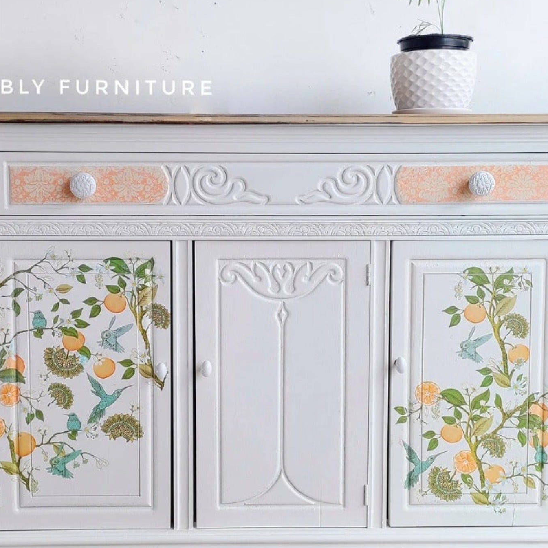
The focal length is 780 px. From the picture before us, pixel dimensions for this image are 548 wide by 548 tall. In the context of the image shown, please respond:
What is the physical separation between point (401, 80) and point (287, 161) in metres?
0.39

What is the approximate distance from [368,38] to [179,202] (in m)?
0.86

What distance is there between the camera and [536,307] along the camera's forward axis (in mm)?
1725

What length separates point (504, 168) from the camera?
170 centimetres

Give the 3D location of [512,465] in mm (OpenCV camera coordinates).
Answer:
(524, 421, 1733)

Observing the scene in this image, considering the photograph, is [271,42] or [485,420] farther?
[271,42]

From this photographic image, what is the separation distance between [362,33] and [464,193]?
2.33ft

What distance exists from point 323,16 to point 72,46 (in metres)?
0.69

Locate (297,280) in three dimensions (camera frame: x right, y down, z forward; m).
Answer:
(0.05, 0.01, 1.69)

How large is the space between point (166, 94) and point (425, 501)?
1.25 meters

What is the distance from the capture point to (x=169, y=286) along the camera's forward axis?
65.7 inches

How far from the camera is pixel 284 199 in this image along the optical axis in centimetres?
167

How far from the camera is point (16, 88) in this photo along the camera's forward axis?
2120 mm

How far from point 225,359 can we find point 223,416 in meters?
0.13

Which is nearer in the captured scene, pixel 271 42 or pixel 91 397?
pixel 91 397

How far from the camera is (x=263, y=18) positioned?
2.16m

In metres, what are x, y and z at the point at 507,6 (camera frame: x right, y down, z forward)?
(0.64, -0.73, 2.22)

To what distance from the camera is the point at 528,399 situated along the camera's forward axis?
173 centimetres

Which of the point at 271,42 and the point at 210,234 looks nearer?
the point at 210,234

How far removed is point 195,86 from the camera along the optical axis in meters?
2.16

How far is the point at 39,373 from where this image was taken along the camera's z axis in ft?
5.43
